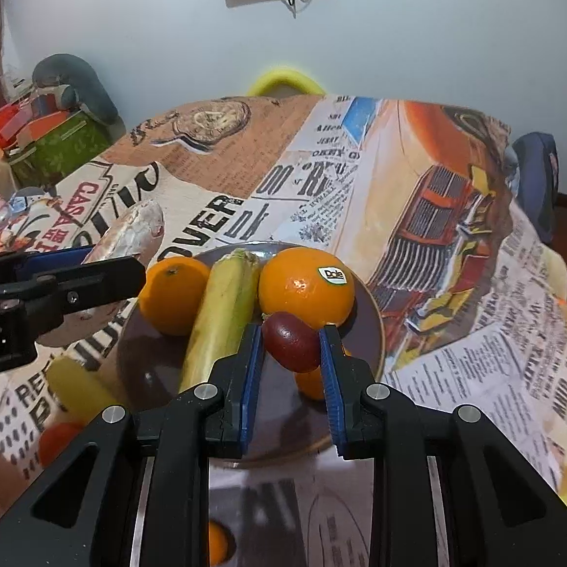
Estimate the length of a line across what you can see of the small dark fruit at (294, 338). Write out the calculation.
Actual span ≈ 1.9 cm
Opposite edges: (278, 362), (305, 323)
Span in the image = √((305 − 278)² + (362 − 323)²) = 47 px
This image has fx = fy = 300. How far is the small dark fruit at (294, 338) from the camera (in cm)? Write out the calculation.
Depth = focal length × actual span ÷ span in the image = 300 × 1.9 ÷ 47 = 12.1 cm
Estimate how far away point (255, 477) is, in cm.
14.7
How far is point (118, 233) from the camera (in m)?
0.129
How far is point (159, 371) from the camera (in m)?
0.196
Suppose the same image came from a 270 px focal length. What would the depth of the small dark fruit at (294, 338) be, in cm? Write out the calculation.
Depth = focal length × actual span ÷ span in the image = 270 × 1.9 ÷ 47 = 10.9 cm
